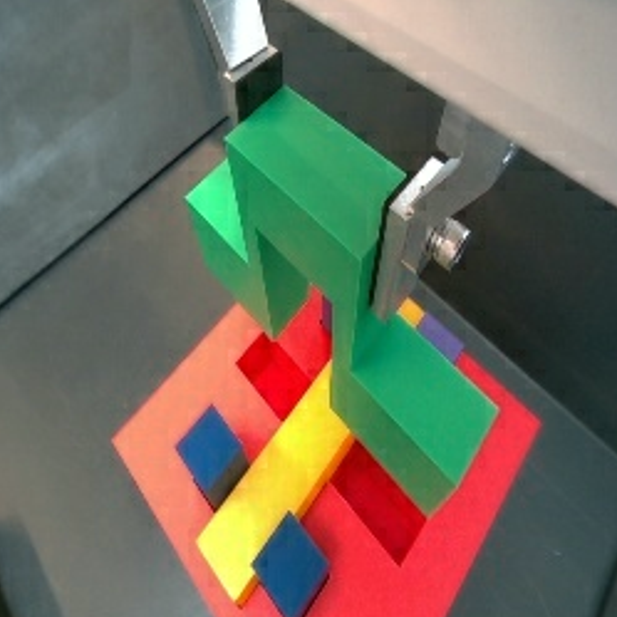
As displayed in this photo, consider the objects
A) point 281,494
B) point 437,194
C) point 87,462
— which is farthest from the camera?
point 87,462

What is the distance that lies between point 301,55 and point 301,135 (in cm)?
29.6

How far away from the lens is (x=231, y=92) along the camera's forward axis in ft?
0.454

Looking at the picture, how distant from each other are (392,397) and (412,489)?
0.135 ft

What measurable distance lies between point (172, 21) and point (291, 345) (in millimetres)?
370

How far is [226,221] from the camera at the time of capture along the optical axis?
7.77 inches

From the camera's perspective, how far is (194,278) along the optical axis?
414mm

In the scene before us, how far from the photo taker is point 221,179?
209 mm

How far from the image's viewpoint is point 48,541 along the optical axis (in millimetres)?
310

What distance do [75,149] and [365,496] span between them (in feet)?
1.372

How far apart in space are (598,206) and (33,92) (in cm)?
53.0

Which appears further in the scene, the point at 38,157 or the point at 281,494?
the point at 38,157

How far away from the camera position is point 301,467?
0.251 meters

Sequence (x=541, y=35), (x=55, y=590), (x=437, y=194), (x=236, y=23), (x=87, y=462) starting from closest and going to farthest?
(x=541, y=35) < (x=437, y=194) < (x=236, y=23) < (x=55, y=590) < (x=87, y=462)

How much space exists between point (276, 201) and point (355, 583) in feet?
0.661

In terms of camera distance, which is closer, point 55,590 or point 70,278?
point 55,590

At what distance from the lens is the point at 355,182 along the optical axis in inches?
5.00

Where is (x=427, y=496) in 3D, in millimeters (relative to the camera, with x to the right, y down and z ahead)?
(51, 61, 167)

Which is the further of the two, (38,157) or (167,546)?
(38,157)

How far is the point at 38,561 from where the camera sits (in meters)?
0.305

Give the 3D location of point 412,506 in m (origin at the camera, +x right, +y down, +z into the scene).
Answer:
(0.072, 0.103, 0.268)

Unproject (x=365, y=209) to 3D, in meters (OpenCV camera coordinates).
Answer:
(0.018, -0.023, 0.122)

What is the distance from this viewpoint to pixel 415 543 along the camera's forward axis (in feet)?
0.843
